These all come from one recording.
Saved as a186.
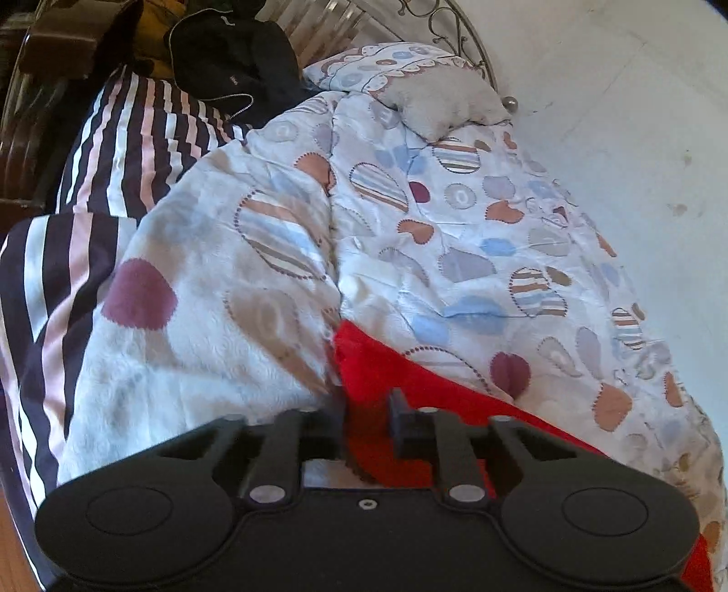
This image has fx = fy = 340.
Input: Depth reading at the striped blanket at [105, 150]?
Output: Approximately 8.3 inches.
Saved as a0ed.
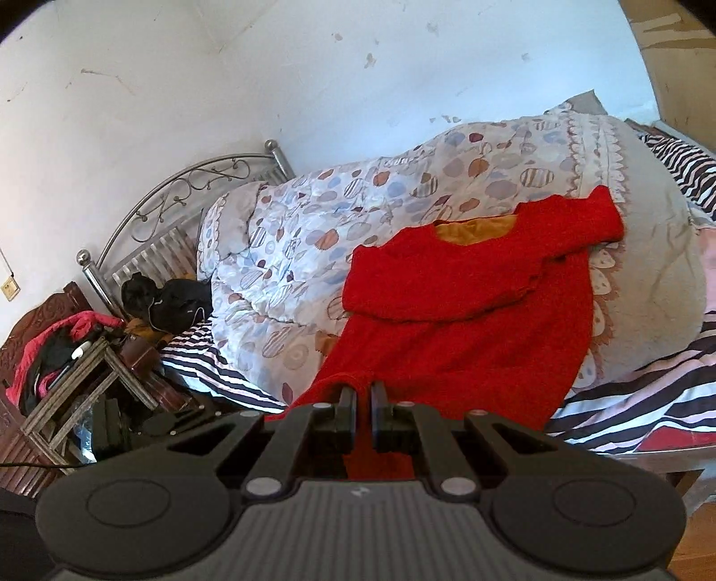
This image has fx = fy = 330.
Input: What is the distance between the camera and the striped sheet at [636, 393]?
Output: Approximately 9.4 inches.
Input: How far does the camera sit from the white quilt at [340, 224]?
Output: Approximately 36.1 inches.
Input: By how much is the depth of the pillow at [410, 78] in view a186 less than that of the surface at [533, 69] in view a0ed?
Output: 23.9 inches.
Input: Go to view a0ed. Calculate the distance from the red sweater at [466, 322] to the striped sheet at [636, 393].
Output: Approximately 8.1 inches.
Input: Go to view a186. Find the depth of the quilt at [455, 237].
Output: Approximately 16.3 inches.
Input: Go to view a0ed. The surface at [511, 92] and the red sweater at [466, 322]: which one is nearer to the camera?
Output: The red sweater at [466, 322].
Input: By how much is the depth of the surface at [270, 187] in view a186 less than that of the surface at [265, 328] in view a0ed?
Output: 16.9 inches.
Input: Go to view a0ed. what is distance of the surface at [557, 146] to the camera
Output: Approximately 24.7 inches.
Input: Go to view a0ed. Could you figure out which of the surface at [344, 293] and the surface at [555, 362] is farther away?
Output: The surface at [344, 293].
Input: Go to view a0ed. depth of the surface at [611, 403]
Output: Approximately 9.8 inches.
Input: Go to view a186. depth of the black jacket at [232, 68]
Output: Approximately 16.6 inches.
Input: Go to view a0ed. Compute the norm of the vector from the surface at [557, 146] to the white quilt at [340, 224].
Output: Approximately 24.6 inches.
